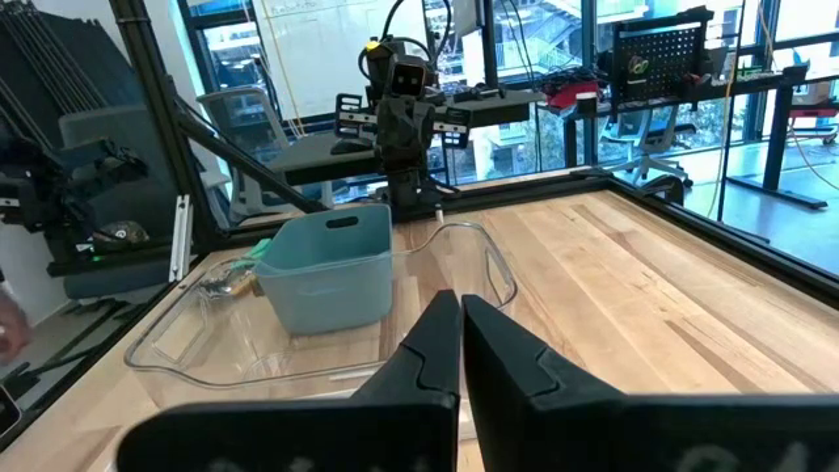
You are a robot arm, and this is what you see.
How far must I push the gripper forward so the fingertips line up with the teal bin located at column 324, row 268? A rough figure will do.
280 mm
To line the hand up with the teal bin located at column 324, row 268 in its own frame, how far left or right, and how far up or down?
left 112 mm, down 119 mm
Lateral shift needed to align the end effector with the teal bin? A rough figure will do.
left 112 mm
